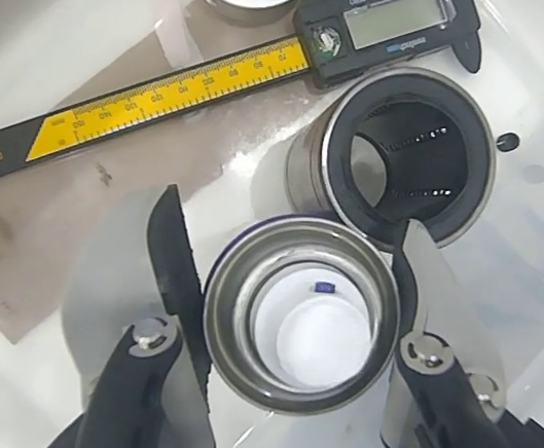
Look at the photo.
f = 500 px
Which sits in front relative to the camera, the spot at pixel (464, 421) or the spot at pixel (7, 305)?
the spot at pixel (464, 421)
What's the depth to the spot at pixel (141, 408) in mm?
83 mm
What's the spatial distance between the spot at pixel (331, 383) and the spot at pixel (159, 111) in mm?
121 mm
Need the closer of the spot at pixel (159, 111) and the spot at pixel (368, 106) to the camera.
the spot at pixel (368, 106)
